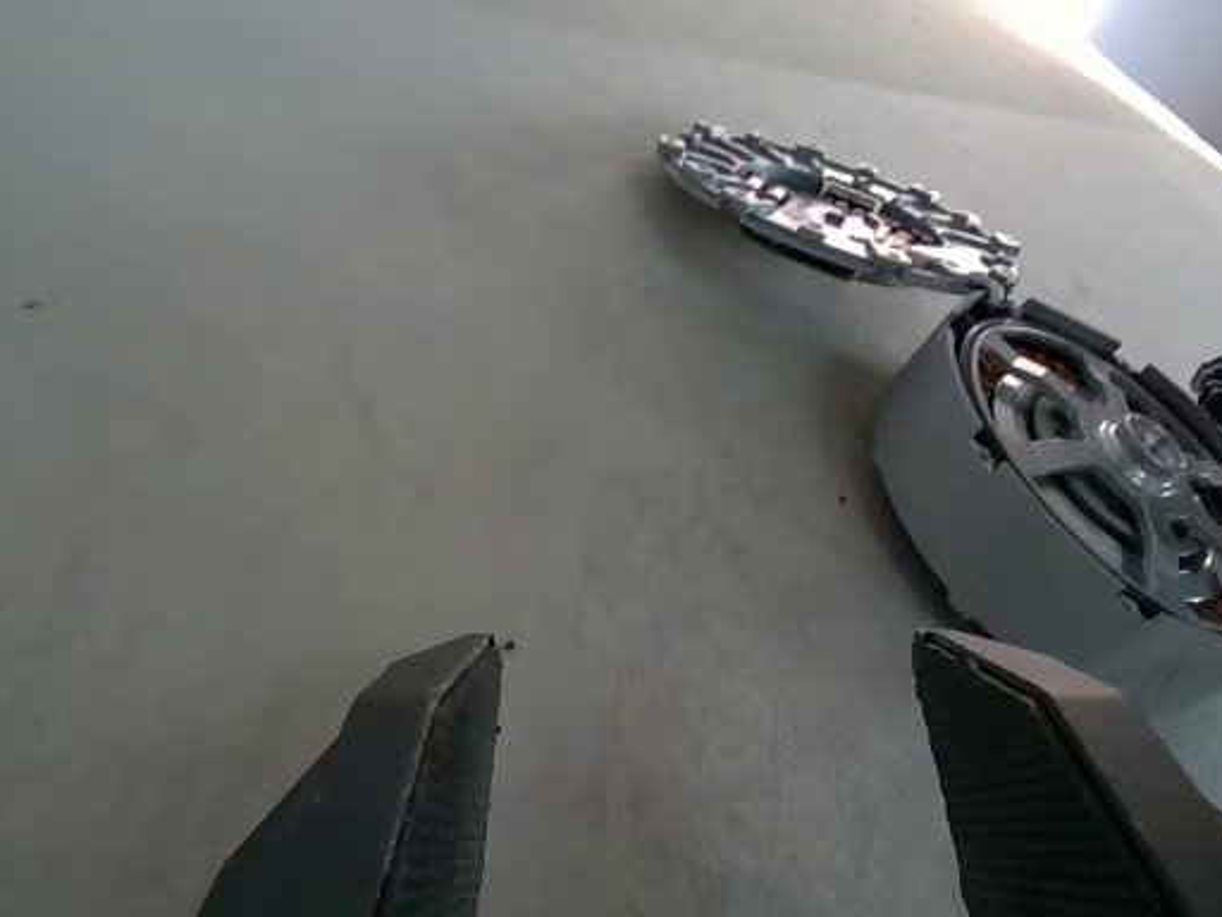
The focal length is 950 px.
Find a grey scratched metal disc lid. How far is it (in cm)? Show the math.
Location: (822, 213)
Opposite edges: (659, 154), (1015, 278)
Span in pixels = sqrt((1015 - 659)^2 + (278 - 154)^2) = 377 px
True span ≈ 8.2 cm
Depth = focal length * true span / span in pixels = 950 * 8.2 / 377 = 20.7 cm
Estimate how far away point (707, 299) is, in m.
0.192
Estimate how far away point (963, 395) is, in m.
0.160
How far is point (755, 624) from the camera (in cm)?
14.3
